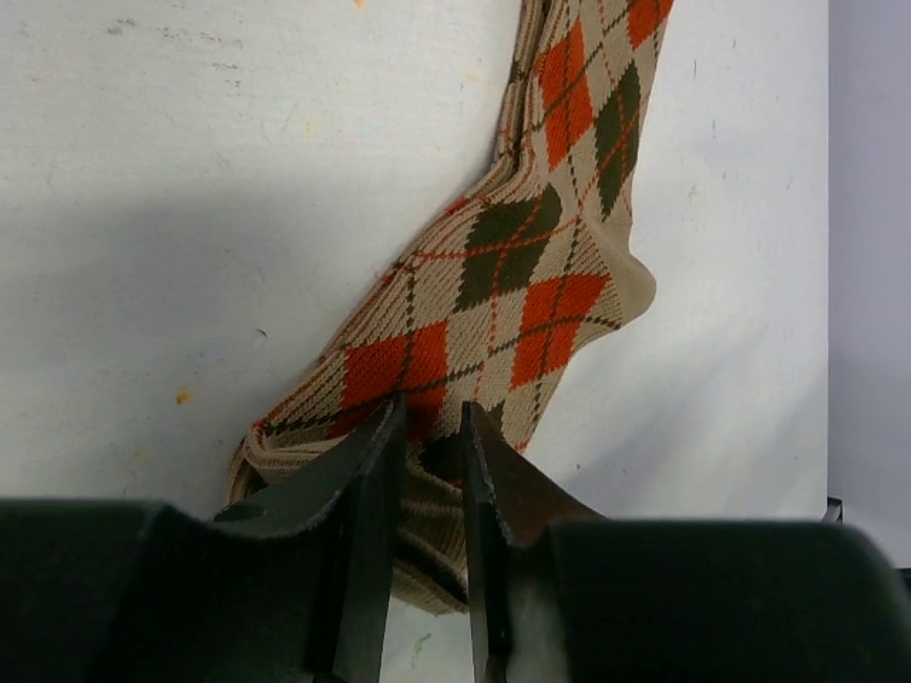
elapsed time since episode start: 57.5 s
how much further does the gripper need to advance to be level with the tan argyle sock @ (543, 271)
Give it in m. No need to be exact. 0.06 m
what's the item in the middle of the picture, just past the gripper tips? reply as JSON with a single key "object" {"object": "argyle sock"}
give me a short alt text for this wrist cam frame Gripper over an argyle sock
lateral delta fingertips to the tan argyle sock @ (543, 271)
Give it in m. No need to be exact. 0.04 m right
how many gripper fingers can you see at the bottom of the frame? There are two gripper fingers visible.
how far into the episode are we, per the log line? 57.5 s
